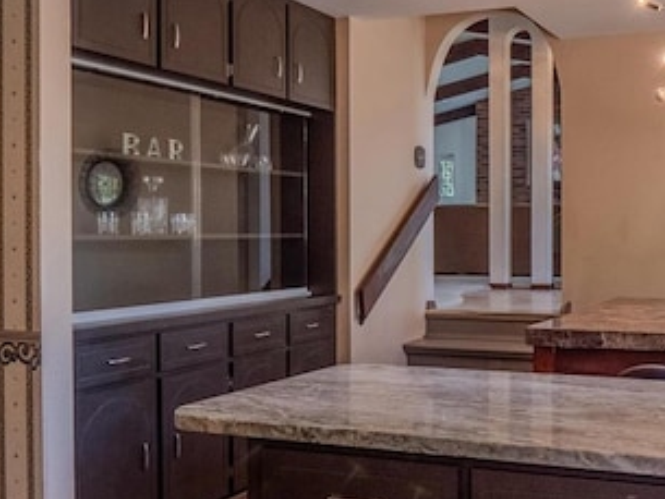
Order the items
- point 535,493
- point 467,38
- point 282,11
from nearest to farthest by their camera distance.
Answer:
point 535,493 → point 282,11 → point 467,38

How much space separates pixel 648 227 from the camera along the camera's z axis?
5.64 m

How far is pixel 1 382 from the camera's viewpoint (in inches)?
134

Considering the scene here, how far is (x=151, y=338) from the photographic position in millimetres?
3883

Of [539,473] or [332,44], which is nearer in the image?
[539,473]

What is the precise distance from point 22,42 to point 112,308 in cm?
116

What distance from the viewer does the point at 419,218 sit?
5.95m

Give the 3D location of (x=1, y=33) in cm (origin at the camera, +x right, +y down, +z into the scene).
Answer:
(-115, -75, 340)

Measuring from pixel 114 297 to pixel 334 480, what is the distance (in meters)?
2.44

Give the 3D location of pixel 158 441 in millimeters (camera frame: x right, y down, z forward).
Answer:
(-719, 800, 3939)

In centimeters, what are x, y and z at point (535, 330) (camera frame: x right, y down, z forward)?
(74, 30, 334)

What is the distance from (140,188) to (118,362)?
2.96 ft

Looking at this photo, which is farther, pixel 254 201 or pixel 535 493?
pixel 254 201

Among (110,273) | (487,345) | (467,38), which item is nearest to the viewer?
(110,273)

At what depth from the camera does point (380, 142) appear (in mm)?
5647

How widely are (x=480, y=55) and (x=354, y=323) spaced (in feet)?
25.5

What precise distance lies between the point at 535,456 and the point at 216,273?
3.27 meters

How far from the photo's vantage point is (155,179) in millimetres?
4362

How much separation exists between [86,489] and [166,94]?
5.75ft

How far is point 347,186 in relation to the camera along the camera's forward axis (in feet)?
17.4

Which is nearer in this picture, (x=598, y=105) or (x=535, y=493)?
(x=535, y=493)

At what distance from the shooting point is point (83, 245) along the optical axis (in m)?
3.84

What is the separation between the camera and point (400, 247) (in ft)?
18.8
